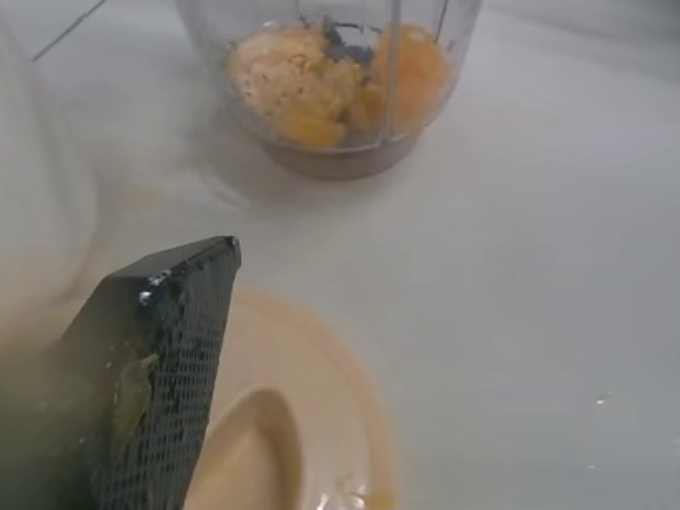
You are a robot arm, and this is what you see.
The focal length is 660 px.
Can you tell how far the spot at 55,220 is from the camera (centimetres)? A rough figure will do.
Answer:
22 centimetres
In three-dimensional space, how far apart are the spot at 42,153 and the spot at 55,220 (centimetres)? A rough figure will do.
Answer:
2 centimetres
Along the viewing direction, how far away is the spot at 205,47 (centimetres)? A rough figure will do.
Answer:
22 centimetres
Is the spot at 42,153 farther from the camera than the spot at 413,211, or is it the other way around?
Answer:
The spot at 413,211
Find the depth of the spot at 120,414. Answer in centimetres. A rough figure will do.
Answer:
6 centimetres
